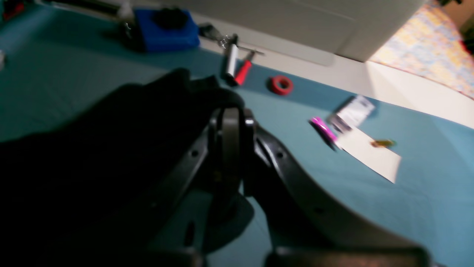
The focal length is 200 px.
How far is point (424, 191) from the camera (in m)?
0.456
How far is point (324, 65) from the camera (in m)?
0.591
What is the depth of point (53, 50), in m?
0.372
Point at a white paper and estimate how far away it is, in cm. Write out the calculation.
Location: (379, 158)
Edges: (342, 134), (397, 170)
Apparent size = √((397 − 342)² + (170 − 134)²) = 66 px
Real size ≈ 14.8 cm
Distance = focal length × real size ÷ apparent size = 200 × 14.8 ÷ 66 = 44.8 cm
